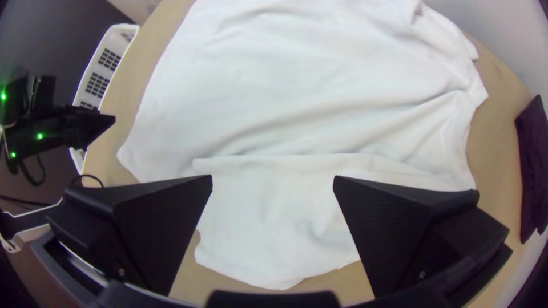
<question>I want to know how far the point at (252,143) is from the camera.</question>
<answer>10.3 inches</answer>
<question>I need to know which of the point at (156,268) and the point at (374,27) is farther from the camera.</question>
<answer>The point at (374,27)</answer>
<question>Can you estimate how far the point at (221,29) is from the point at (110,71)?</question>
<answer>30.5 inches</answer>
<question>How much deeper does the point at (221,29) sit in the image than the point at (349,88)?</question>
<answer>3.3 inches</answer>
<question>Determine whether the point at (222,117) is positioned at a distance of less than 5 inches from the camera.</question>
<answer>No</answer>
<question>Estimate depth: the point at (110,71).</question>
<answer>26.1 inches</answer>
